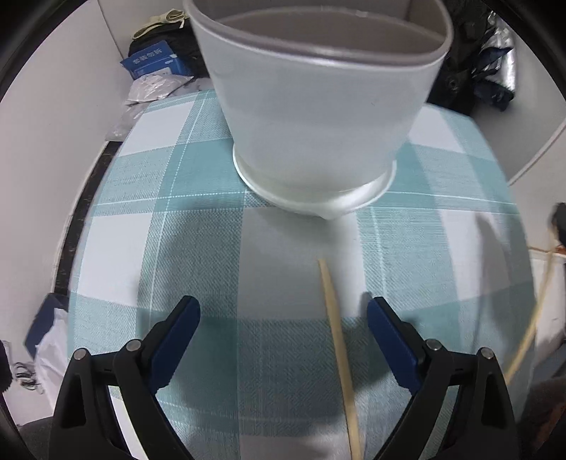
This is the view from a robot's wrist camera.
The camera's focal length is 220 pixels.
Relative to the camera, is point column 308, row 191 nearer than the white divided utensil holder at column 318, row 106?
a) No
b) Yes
a
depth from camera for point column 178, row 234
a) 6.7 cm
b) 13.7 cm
b
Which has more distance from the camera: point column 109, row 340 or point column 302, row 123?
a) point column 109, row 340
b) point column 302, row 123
a
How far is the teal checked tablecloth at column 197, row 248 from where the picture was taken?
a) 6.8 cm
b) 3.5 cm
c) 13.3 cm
c
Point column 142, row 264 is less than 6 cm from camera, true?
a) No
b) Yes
a
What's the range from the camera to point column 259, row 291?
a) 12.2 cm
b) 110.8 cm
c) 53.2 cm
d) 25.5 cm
a
